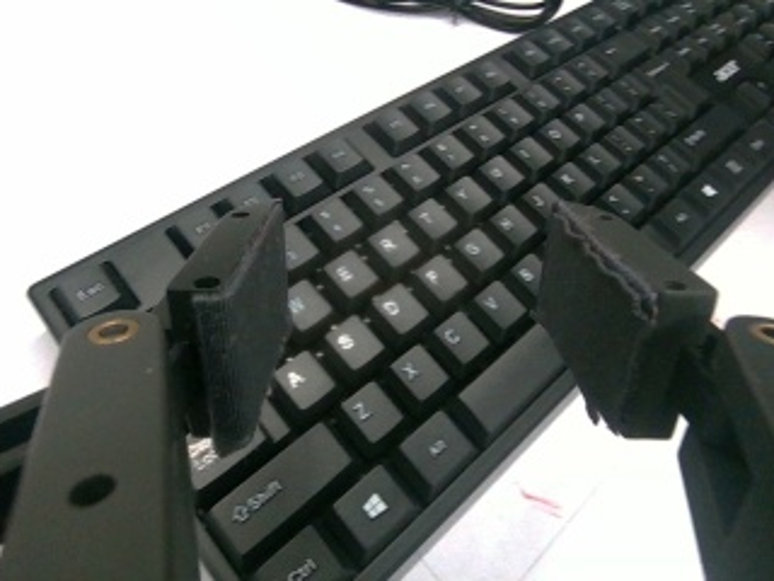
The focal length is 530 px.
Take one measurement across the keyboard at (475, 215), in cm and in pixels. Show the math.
True size ~ 13.2 cm
Endpoints: (412, 93), (570, 398)
Apparent size = sqrt((570 - 412)**2 + (398 - 93)**2) = 343 px
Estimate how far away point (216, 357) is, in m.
0.079
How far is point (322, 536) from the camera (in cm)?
13.4
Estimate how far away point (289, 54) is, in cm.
24.8
